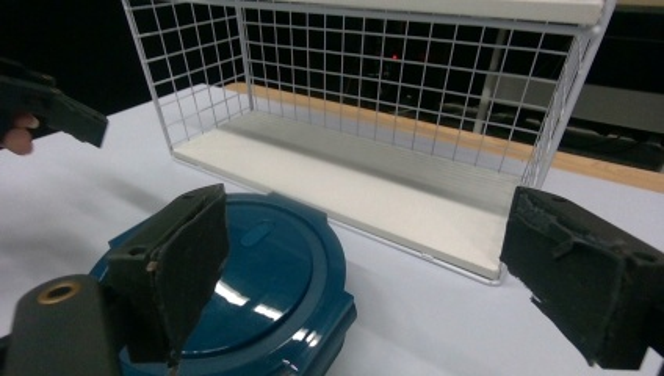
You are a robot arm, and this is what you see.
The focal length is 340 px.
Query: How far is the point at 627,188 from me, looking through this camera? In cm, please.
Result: 37.9 cm.
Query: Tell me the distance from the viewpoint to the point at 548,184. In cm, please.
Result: 38.5 cm.
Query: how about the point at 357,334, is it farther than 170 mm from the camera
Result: Yes.
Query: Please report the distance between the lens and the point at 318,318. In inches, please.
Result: 6.8 in.
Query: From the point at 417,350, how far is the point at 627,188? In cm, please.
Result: 33.2 cm.
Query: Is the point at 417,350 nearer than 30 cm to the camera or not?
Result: Yes.
